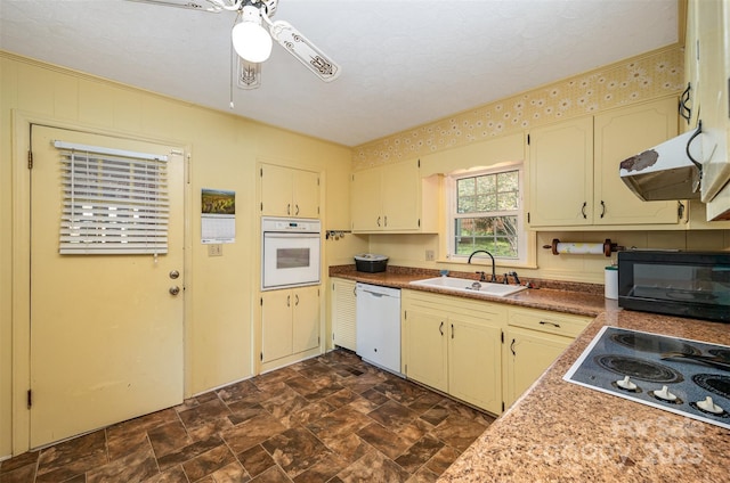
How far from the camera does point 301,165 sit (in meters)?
3.28

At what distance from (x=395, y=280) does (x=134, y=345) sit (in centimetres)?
217

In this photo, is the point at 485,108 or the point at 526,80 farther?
the point at 485,108

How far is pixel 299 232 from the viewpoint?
3.25 metres

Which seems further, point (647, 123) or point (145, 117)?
point (145, 117)

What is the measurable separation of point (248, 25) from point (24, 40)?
172cm

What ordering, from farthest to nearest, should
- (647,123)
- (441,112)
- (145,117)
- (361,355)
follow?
(361,355)
(441,112)
(145,117)
(647,123)

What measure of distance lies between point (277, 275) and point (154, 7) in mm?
2188

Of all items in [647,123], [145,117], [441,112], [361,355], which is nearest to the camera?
[647,123]

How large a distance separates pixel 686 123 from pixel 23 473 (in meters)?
4.03

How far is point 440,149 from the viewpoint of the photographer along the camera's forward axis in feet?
9.61

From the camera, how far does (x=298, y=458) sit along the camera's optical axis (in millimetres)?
1843

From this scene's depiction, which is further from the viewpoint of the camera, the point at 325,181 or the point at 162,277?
the point at 325,181

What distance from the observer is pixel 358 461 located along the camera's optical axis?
181cm

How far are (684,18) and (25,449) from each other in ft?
14.5

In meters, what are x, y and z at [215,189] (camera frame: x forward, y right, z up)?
(2.67, -1.31, 0.45)

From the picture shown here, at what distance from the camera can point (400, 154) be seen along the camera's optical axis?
3.30m

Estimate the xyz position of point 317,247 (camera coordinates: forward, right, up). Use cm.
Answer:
(342, -53, -7)

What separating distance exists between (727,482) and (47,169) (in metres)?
3.17

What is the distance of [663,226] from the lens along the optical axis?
179 centimetres

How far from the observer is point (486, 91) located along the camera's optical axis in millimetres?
2352

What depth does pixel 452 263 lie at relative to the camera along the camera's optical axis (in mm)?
3094

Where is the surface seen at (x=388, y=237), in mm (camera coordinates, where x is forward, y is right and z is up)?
(3750, 287, 49)
